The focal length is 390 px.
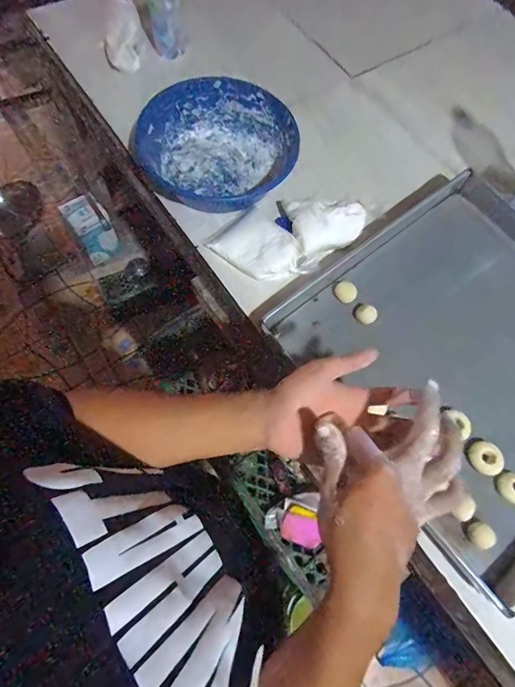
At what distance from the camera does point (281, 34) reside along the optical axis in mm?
790

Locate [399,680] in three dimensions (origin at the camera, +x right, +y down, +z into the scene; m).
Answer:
(0.421, 0.997, 1.175)

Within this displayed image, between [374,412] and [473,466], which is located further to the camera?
[473,466]

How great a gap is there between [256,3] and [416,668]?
1.736 metres

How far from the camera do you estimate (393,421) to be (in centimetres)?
39.9

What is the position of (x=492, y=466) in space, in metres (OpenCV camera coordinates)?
(0.318, 0.166, 0.531)

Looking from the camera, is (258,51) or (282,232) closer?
(282,232)

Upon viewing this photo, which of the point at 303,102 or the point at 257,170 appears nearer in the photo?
the point at 257,170

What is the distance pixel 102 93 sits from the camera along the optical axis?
783 millimetres

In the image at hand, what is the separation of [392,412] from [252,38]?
2.685 feet

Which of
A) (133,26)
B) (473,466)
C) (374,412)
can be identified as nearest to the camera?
(374,412)

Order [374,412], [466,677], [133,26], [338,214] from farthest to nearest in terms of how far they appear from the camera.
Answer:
[466,677]
[133,26]
[338,214]
[374,412]

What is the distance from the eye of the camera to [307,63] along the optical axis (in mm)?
822

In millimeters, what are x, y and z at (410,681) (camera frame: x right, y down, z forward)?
(452, 996, 1170)

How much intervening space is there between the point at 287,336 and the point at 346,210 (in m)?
0.222

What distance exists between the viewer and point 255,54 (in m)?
0.814

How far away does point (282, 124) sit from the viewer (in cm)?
67.8

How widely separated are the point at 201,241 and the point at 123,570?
48.9 cm

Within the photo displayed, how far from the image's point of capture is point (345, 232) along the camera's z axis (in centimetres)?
61.4

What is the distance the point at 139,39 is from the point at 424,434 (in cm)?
85.0

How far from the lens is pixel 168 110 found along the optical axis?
0.672 meters

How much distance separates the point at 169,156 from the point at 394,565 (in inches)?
26.76

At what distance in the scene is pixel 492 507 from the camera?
0.524m
